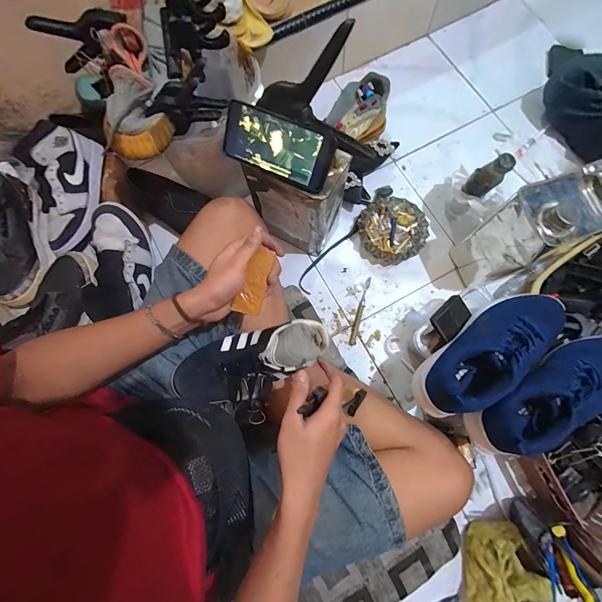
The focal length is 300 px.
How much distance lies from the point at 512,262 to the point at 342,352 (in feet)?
1.145

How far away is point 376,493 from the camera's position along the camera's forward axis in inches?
16.98

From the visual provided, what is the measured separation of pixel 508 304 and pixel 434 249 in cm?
21.2

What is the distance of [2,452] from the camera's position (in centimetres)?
20.3

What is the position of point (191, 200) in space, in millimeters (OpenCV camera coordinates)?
(-242, -221, 670)

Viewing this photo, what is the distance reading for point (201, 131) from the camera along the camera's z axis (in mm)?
492

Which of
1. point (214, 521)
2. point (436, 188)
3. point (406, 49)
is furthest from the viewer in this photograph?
point (406, 49)

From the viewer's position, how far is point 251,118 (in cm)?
43.9

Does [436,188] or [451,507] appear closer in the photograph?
[451,507]

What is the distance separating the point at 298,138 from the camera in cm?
43.4

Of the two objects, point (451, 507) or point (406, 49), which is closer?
point (451, 507)

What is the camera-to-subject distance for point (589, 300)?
20.87 inches

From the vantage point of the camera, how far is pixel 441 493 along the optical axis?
1.436 feet

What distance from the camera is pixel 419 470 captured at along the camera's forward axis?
451 mm

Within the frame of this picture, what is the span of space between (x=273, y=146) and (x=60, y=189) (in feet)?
1.642

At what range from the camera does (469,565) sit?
519mm

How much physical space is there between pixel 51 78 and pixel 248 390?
775 mm

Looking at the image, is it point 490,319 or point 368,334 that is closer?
point 490,319

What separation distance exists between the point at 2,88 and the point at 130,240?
1.353 ft

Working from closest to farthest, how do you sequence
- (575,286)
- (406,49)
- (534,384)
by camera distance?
1. (534,384)
2. (575,286)
3. (406,49)

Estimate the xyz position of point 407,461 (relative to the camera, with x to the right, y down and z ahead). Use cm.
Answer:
(16.1, 24.3, 46.0)

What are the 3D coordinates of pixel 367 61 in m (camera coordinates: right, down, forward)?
(0.176, -0.630, 0.797)

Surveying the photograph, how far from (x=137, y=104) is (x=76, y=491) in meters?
0.474
